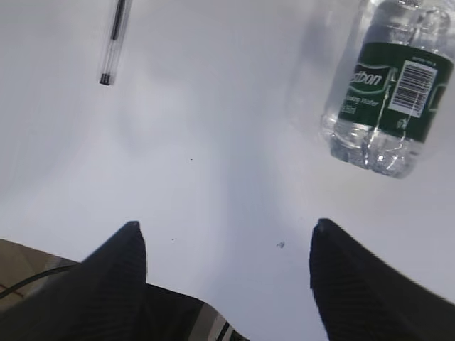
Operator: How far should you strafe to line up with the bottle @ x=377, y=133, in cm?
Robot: 10.0cm right, approximately.
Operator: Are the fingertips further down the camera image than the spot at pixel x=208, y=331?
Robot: No.
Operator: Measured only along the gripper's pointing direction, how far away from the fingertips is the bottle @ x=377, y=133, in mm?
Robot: 110mm from the fingertips.
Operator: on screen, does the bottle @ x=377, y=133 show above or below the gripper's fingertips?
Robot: The bottle @ x=377, y=133 appears above the gripper's fingertips in the frame.
